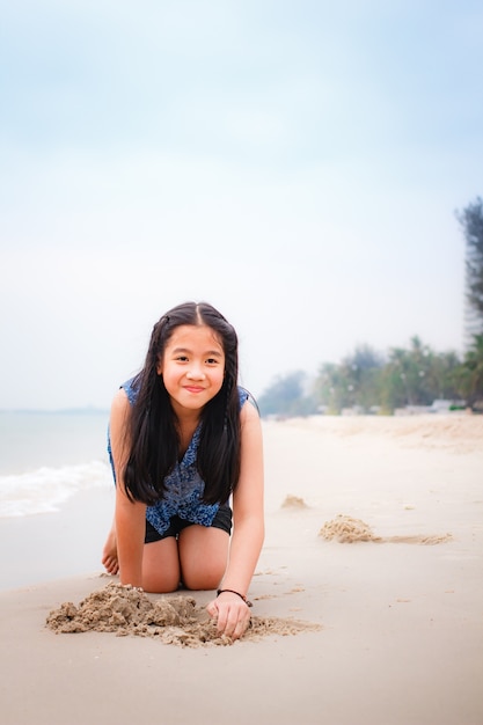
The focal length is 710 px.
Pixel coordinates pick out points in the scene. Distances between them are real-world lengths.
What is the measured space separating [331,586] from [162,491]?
30.8 inches

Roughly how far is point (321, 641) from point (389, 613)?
37 centimetres

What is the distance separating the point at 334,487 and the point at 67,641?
4.65 meters

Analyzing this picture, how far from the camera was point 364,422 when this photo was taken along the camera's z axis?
2531cm

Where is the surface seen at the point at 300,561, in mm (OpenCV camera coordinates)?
(287, 967, 3453)

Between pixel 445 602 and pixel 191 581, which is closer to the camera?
pixel 445 602

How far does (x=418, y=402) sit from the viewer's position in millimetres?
43688

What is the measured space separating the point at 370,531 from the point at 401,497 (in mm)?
1568

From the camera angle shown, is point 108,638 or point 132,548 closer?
point 108,638

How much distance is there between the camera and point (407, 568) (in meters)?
3.04

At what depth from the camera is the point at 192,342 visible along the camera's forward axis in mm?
2582

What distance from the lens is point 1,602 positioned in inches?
109

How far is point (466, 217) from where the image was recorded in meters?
25.7

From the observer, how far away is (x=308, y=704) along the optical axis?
1.65 m

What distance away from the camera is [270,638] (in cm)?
218

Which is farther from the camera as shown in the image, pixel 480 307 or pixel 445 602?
pixel 480 307

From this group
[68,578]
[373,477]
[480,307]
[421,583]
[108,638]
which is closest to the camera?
[108,638]

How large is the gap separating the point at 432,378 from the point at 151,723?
143 ft

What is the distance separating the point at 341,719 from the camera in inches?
62.1

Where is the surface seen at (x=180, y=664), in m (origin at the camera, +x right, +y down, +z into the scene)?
(-0.17, 0.81, 1.91)

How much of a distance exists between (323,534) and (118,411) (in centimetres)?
161

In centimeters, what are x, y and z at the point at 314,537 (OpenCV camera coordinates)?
(41, 99, 400)

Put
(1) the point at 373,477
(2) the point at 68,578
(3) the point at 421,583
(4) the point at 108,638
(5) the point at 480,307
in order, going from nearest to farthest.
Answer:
(4) the point at 108,638 < (3) the point at 421,583 < (2) the point at 68,578 < (1) the point at 373,477 < (5) the point at 480,307
